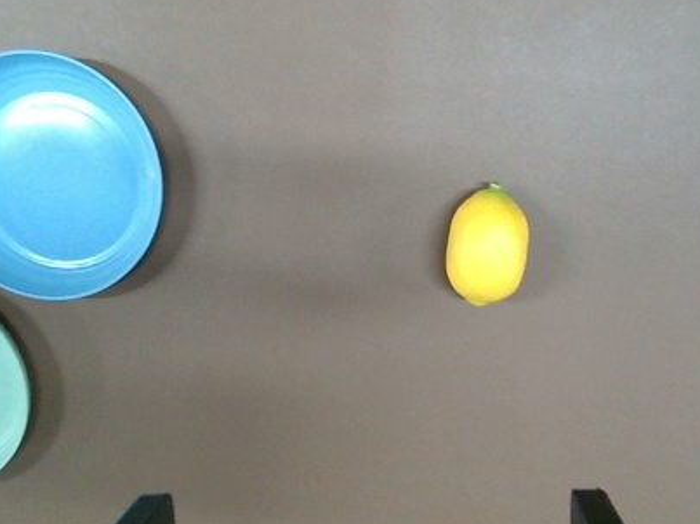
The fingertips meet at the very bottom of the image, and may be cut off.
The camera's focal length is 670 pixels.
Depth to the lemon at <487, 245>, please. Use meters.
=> around 0.483m
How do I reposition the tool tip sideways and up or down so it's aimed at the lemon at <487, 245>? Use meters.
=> right 0.062m; up 0.030m
